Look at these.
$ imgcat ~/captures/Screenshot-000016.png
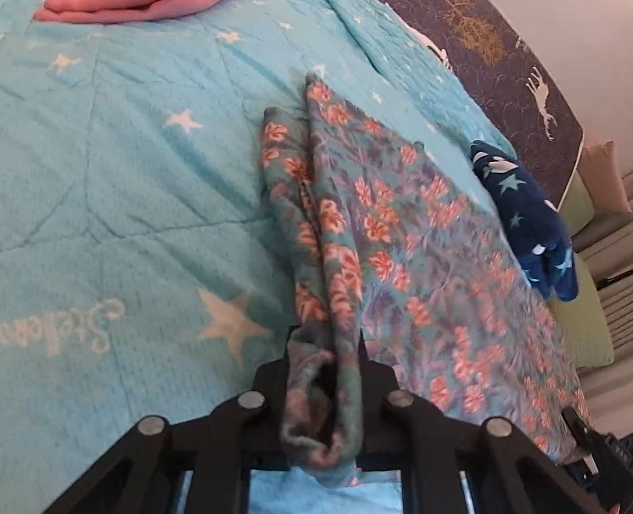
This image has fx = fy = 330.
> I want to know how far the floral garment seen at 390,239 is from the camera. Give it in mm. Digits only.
188
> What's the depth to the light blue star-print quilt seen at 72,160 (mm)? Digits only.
105
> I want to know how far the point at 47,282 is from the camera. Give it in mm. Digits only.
81
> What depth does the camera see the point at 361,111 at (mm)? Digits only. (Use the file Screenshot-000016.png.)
246
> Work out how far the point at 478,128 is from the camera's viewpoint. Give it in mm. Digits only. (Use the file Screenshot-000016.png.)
784
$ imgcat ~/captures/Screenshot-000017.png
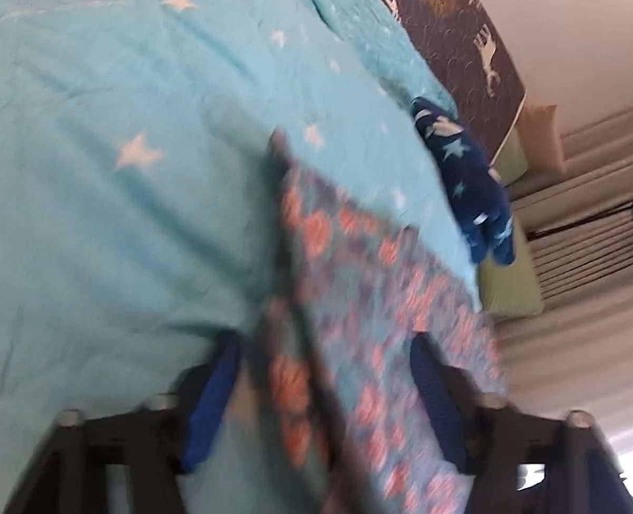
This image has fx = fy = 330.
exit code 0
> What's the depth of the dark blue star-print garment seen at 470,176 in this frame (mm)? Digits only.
501
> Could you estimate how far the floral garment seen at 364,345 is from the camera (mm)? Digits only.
154
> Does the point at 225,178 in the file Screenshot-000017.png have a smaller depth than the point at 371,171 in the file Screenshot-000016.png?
yes
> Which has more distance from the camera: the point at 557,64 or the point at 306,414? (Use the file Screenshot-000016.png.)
point at 557,64
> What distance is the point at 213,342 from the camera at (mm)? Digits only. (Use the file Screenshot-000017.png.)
110
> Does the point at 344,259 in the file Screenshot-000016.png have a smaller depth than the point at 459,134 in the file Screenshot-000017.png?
yes
